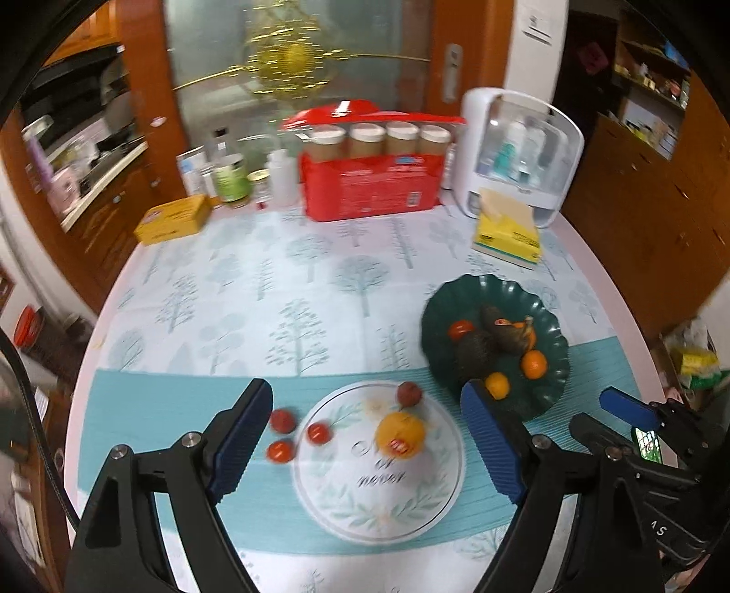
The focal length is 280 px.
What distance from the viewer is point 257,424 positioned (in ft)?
0.301

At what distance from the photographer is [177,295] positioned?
0.419 metres

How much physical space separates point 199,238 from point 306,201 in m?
0.248

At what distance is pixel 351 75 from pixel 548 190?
0.499 meters

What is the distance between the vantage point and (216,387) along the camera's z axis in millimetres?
328

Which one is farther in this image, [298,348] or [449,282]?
[449,282]

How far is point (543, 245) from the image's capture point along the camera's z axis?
521 millimetres

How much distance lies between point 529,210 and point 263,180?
569 mm

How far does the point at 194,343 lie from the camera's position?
36.5 centimetres

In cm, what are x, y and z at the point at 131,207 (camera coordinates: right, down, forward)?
(-110.0, -48.3, 92.4)

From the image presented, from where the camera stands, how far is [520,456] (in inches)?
2.54

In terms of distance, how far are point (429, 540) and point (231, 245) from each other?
1.866 ft

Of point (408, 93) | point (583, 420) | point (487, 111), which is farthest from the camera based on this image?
point (408, 93)

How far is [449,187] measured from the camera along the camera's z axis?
0.623m

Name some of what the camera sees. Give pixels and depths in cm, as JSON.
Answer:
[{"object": "white tablecloth", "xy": [273, 292], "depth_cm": 42.5}, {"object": "white plate", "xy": [410, 516], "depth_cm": 24.2}]

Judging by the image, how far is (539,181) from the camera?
1.512 feet

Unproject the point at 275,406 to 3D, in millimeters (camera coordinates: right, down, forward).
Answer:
(-108, 119, 319)

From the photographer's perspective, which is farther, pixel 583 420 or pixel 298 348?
pixel 298 348
